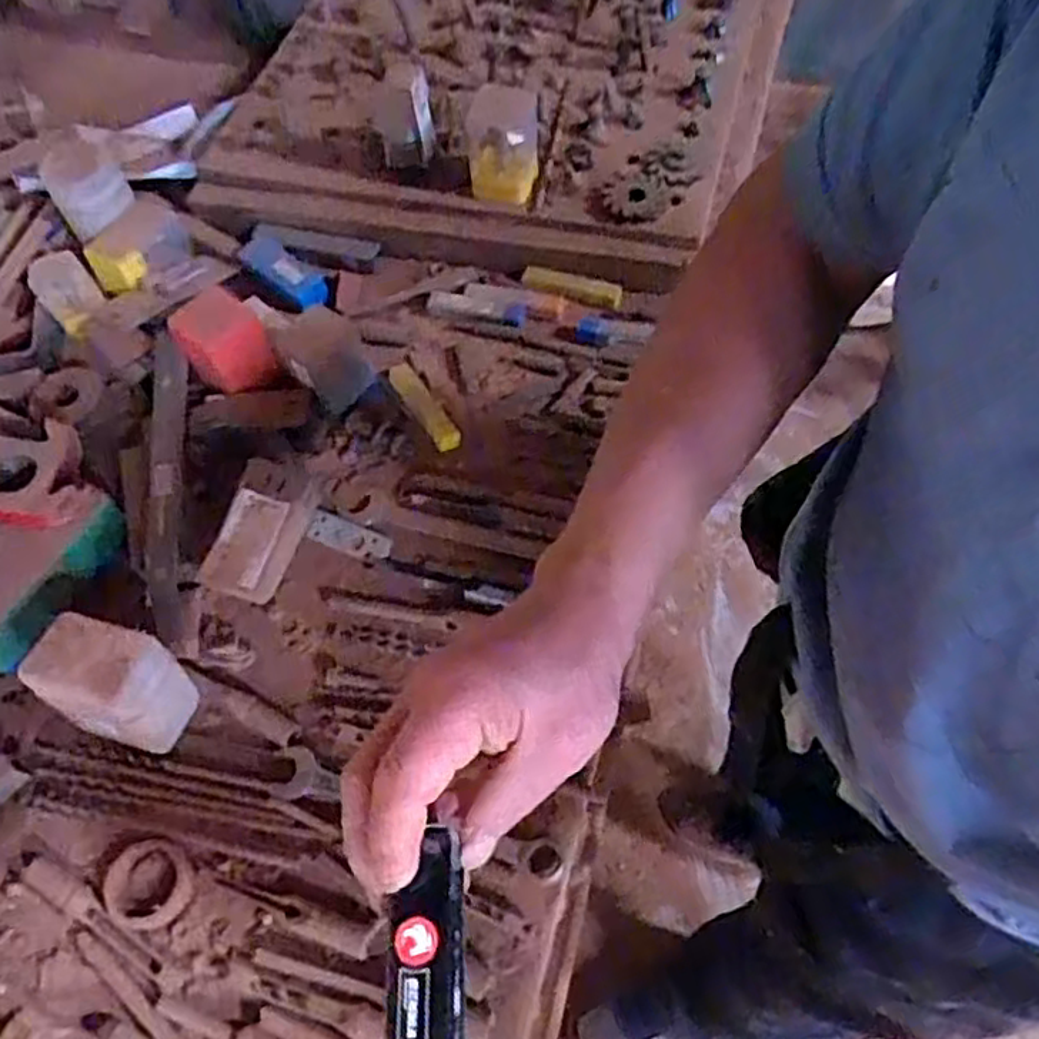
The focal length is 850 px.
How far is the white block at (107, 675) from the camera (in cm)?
58.9
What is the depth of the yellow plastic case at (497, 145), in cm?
81.0
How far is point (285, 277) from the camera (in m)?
0.80
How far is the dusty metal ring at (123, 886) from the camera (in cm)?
56.6
